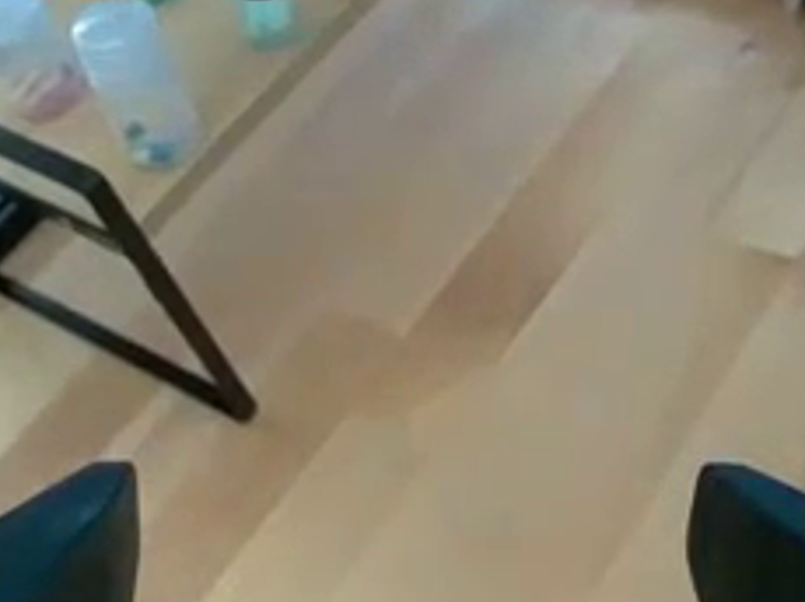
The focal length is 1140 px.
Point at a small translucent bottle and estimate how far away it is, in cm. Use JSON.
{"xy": [113, 29], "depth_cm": 40.9}
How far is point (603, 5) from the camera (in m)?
0.670
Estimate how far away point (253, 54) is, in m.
0.481
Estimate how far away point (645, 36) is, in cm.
64.7
